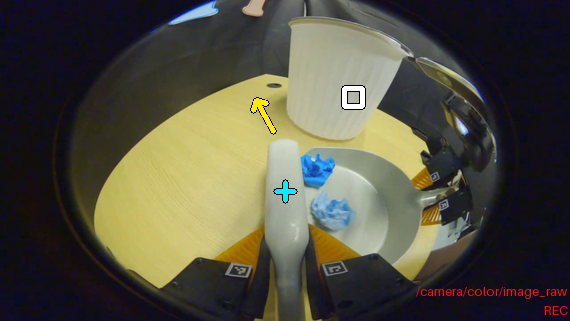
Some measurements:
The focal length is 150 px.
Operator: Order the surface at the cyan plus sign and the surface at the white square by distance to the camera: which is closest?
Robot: The surface at the cyan plus sign.
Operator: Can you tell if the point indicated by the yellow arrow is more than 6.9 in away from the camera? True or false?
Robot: True.
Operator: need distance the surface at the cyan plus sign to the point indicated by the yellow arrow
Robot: 15.4 in.
